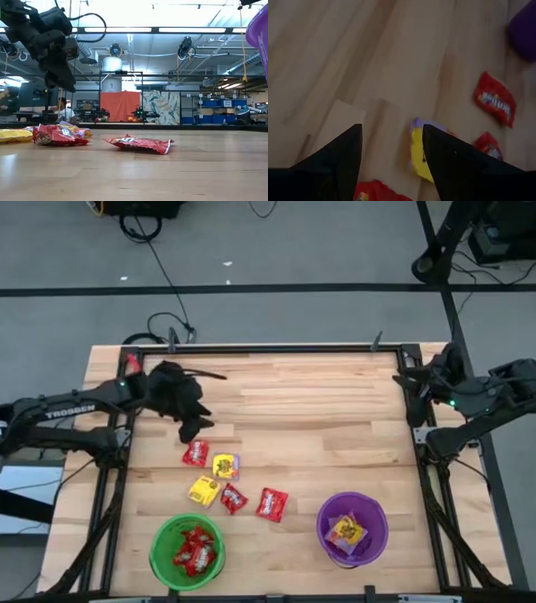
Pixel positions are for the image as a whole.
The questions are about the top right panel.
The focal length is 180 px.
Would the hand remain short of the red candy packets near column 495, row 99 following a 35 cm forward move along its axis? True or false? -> false
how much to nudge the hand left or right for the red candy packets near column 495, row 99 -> right by 18.5 cm
